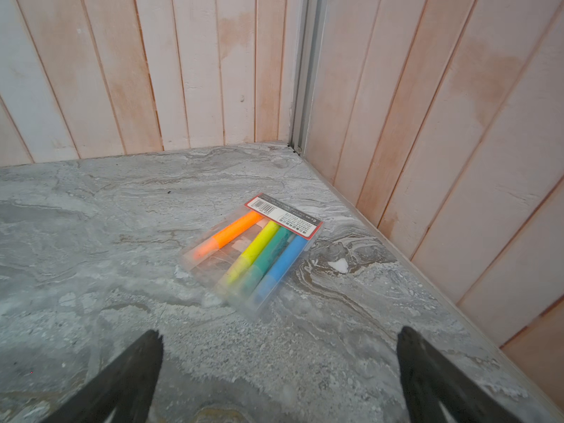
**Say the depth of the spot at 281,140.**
approx. 54.7 cm

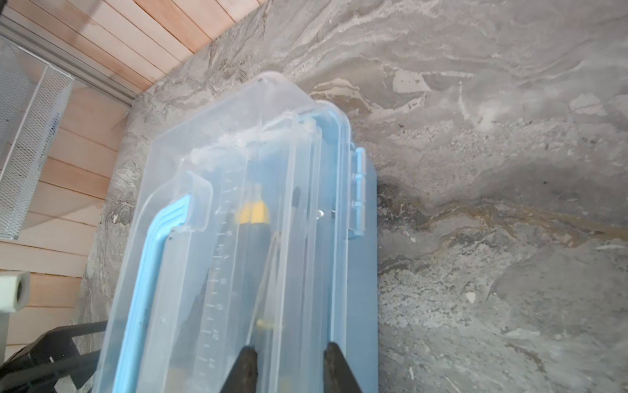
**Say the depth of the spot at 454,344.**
approx. 17.5 cm

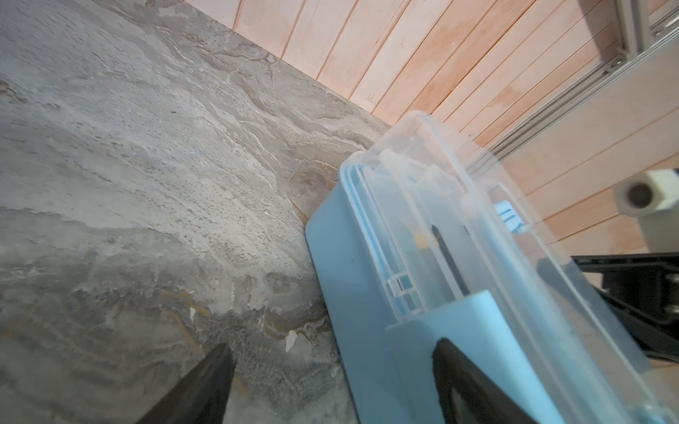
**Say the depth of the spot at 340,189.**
approx. 17.0 cm

